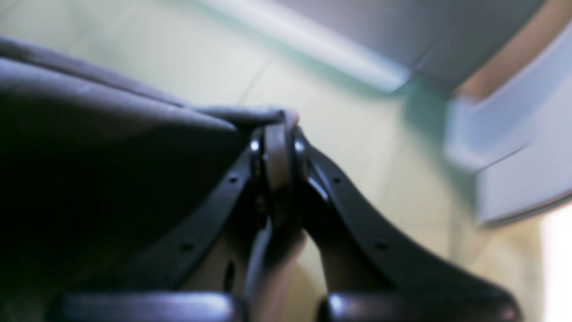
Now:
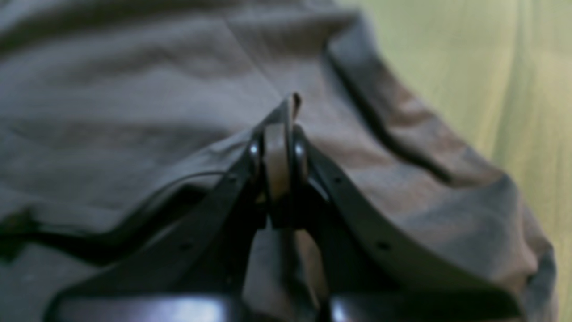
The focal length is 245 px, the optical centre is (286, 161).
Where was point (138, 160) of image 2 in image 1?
out of view
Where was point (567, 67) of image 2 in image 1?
hidden
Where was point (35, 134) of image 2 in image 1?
out of view
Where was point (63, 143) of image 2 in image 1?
out of view
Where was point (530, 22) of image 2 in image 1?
hidden
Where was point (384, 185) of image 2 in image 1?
out of view
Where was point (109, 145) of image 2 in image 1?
out of view
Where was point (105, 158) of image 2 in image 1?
out of view
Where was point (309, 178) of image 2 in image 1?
on the gripper
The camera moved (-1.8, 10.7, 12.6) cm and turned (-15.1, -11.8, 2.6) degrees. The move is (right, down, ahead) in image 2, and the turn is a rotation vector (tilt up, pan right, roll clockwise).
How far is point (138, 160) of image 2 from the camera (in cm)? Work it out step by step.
Same point in image 1: out of view, so can't triangulate
Depth ≈ 14.8 cm
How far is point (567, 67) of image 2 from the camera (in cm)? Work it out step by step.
Same point in image 1: hidden, so can't triangulate
Depth ≈ 18.5 cm
